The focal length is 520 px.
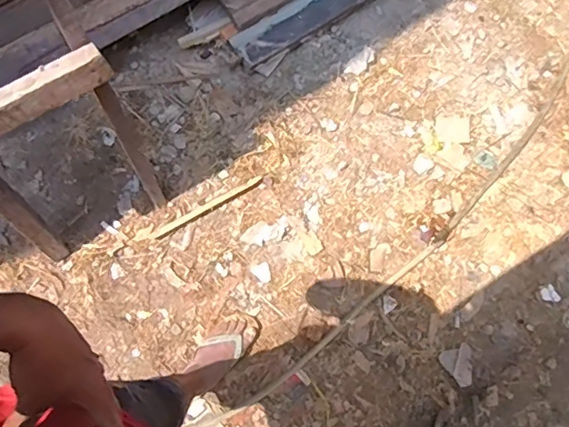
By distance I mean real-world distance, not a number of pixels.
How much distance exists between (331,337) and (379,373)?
0.553 ft

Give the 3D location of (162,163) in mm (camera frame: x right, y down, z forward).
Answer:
(-366, -151, 1558)

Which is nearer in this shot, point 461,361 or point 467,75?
point 461,361

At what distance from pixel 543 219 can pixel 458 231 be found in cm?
26.8

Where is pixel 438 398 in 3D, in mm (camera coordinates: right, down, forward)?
(426, 512, 1442)

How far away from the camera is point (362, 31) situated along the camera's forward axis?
5.404 ft

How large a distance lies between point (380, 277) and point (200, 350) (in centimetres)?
54.8

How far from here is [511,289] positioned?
1.509m

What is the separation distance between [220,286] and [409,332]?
1.819ft

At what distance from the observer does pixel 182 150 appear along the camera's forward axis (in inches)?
61.60

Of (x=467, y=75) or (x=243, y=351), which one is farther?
(x=467, y=75)

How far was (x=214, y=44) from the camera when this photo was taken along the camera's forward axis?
5.241ft

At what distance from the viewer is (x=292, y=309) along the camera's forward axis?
148.5cm

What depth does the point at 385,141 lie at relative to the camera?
1.593 m

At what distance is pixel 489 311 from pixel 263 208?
71.5 cm

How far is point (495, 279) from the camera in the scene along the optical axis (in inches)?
59.96

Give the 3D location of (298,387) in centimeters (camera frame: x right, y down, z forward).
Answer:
(3.9, 48.4, 144.8)

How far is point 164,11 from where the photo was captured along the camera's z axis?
59.12 inches

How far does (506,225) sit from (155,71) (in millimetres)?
1162

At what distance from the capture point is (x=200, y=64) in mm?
1609
